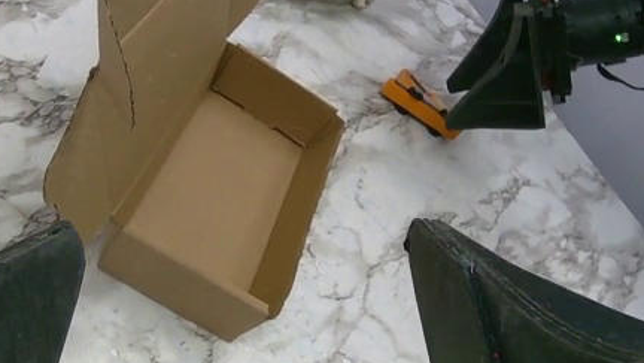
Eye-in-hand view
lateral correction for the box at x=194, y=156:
left: 4.7 cm
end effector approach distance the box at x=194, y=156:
18.6 cm
